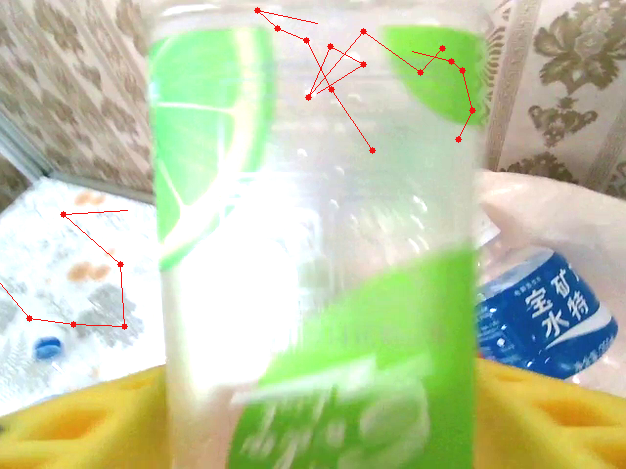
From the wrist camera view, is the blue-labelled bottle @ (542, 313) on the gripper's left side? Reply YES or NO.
NO

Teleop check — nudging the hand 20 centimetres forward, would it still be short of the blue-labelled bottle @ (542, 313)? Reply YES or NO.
NO

